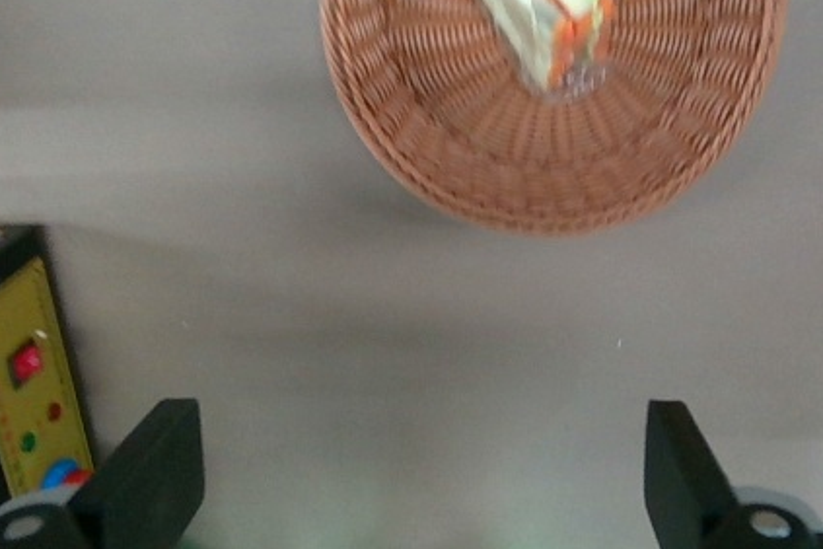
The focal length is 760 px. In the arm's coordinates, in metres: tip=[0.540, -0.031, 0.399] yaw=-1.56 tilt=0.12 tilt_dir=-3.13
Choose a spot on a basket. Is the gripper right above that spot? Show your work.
Basket: pixel (676, 123)
Where the gripper would land: (464, 90)
Error right in the picture ≈ 0.148 m
Error up in the picture ≈ -0.023 m
Picture right, in the arm's axes = (cos(yaw), sin(yaw)) = (cos(-1.56), sin(-1.56)) = (0.011, -1.000)
Picture up, in the arm's axes = (-sin(yaw), cos(yaw)) = (1.000, 0.011)
Move = error right × picture right + error up × picture up = 0.148 × (0.011, -1.000) + (-0.023) × (1.000, 0.011) = (-0.021, -0.148) m
New position = tip + move = (0.540, -0.031) + (-0.021, -0.148) = (0.519, -0.179) m
Length of the move = √((-0.021)² + (-0.148)²) = 0.149 m
Lined up (within 0.02 m)? 0.149 ≥ 0.02, so no
